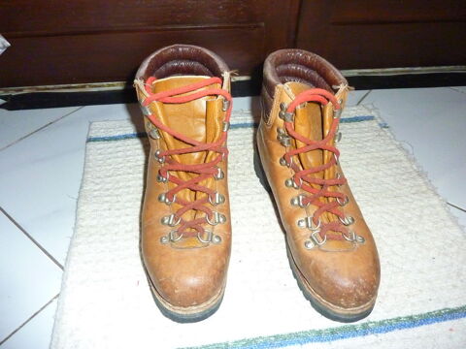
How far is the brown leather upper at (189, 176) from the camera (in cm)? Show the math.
Opposite edges: (181, 44), (191, 307)
Physical size ≈ 31.6 cm
Size in the image = √((191 - 181)² + (307 - 44)²) = 263 px
Focal length ≈ 340 px
Distance from the camera = focal length × physical size / size in the image = 340 × 31.6 / 263 = 40.9 cm
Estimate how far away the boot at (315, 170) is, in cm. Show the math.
Opposite edges: (294, 48), (338, 320)
Physical size ≈ 32.9 cm
Size in the image = √((338 - 294)² + (320 - 48)²) = 276 px
Distance from the camera = focal length × physical size / size in the image = 340 × 32.9 / 276 = 40.5 cm
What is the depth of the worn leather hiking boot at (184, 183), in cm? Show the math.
Opposite edges: (184, 43), (182, 321)
Physical size ≈ 33.3 cm
Size in the image = √((184 - 182)² + (321 - 43)²) = 278 px
Distance from the camera = focal length × physical size / size in the image = 340 × 33.3 / 278 = 40.7 cm
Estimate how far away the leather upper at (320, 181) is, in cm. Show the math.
Opposite edges: (292, 48), (335, 305)
Physical size ≈ 31.1 cm
Size in the image = √((335 - 292)² + (305 - 48)²) = 261 px
Distance from the camera = focal length × physical size / size in the image = 340 × 31.1 / 261 = 40.5 cm
